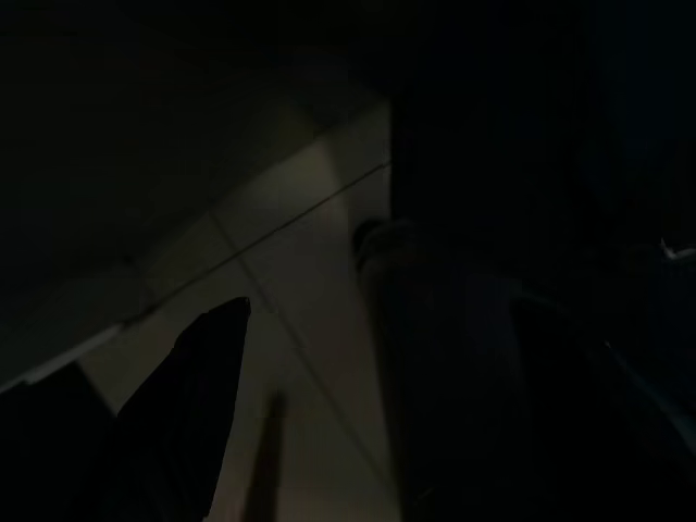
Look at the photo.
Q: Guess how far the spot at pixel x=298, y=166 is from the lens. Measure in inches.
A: Somewhere near 24.5 inches.
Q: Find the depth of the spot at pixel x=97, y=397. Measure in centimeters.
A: 68.5 centimeters from the camera.
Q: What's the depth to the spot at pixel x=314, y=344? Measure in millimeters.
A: I'd say 666 millimeters.
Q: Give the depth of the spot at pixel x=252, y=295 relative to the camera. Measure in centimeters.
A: The camera is 65.1 centimeters from the spot at pixel x=252, y=295.
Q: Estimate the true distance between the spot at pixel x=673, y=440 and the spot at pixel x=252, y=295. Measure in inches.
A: Roughly 24.3 inches.
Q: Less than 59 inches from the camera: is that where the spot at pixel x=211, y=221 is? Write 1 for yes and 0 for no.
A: 1
